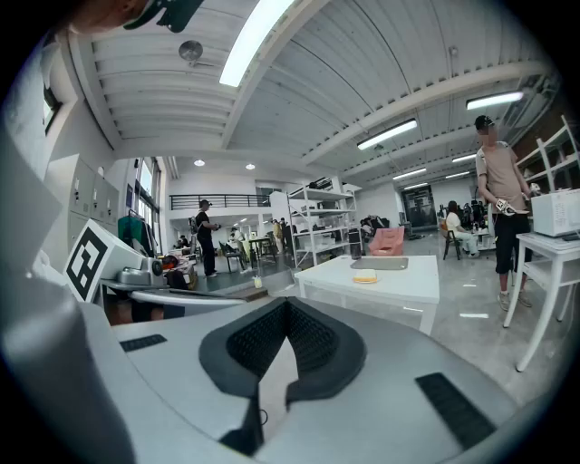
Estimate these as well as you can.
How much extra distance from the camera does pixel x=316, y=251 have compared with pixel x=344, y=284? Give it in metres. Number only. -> 1.91
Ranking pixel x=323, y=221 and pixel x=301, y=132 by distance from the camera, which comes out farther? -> pixel x=323, y=221
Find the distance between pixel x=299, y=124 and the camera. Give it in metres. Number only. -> 2.11
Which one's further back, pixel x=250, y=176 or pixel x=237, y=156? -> pixel x=250, y=176
